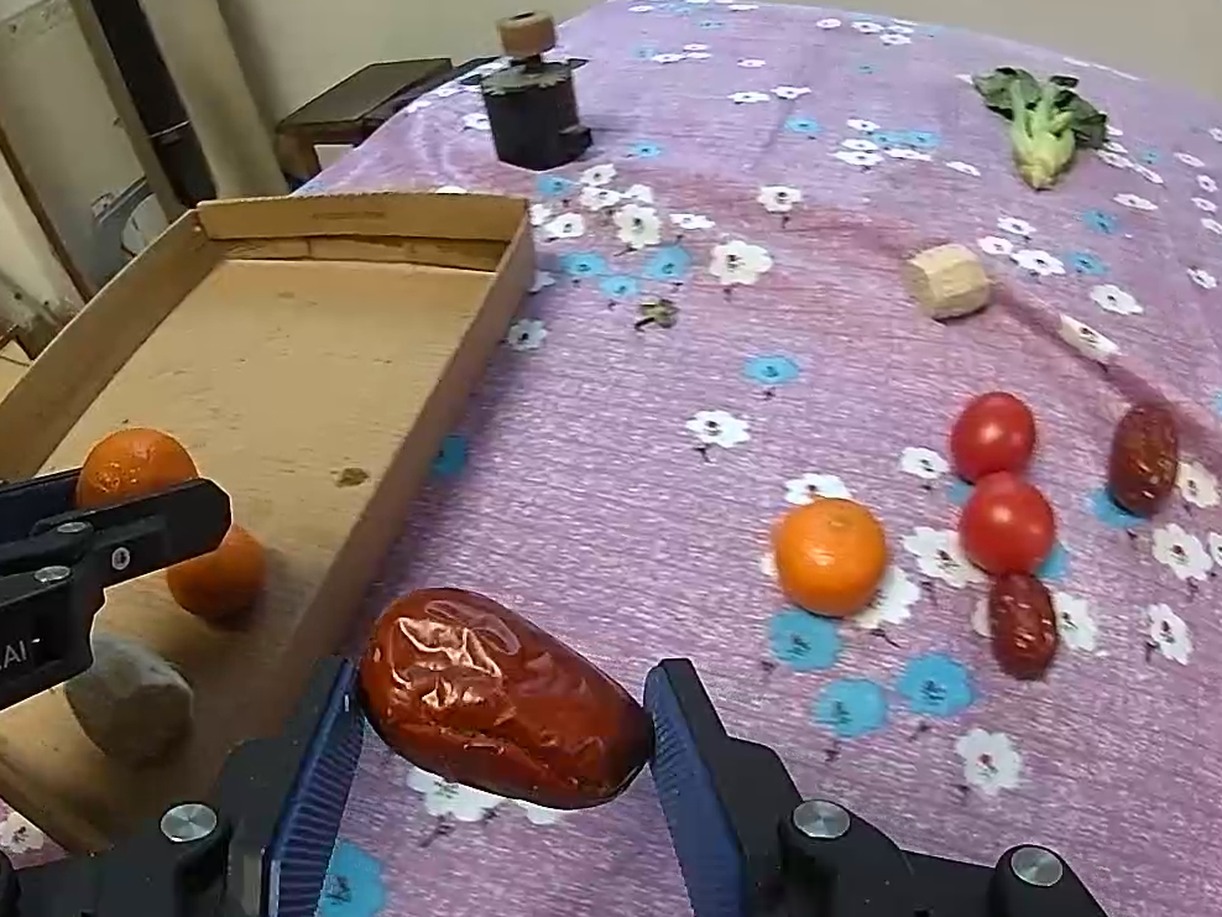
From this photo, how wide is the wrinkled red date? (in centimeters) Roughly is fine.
About 3 cm, judging by the image.

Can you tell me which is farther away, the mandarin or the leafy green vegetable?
The leafy green vegetable.

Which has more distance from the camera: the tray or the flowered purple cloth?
The tray.

